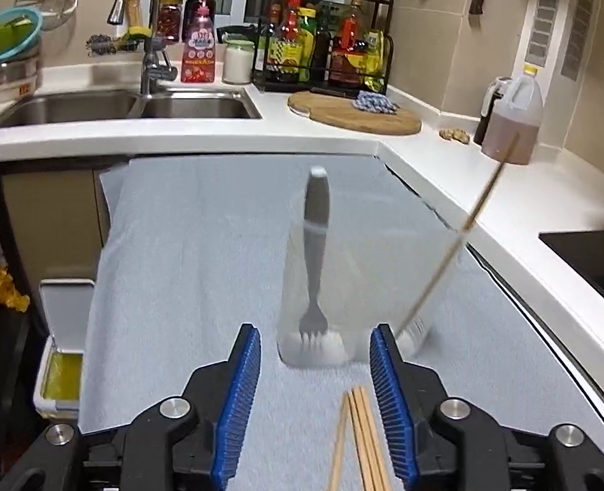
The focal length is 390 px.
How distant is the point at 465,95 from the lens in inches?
36.07

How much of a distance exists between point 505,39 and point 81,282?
1.23 meters

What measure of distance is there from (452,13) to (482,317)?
2.661 feet

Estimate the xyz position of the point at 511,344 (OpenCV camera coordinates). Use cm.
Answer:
(24.2, 11.7, 39.8)

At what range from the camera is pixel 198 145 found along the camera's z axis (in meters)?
0.71

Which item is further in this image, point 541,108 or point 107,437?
point 541,108

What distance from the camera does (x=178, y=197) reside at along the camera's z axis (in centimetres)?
58.8

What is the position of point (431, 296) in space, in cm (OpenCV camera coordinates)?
(11.9, 4.7, 34.3)

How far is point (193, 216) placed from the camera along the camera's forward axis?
0.55m

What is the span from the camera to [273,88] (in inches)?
42.91

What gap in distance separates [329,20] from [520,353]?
3.654ft

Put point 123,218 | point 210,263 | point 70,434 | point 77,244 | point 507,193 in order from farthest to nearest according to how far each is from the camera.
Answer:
point 77,244 > point 507,193 > point 123,218 > point 210,263 > point 70,434

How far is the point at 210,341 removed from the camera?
364mm

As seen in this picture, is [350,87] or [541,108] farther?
[350,87]

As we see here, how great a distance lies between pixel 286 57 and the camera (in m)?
1.04

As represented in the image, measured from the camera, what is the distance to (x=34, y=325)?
76.3 centimetres

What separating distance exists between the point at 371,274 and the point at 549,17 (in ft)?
3.15

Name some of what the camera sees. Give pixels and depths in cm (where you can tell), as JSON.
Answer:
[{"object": "clear plastic cup", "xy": [368, 262]}, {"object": "white-handled fork", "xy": [315, 262], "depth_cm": 29.3}, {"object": "sink", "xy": [126, 109]}, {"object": "grey mat", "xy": [202, 268], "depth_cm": 45.3}]
